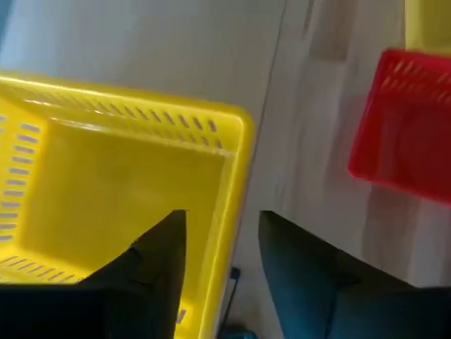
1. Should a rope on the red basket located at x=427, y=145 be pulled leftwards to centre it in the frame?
Yes.
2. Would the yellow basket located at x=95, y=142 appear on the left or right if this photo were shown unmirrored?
Left.
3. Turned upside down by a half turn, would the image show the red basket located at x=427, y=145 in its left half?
Yes.
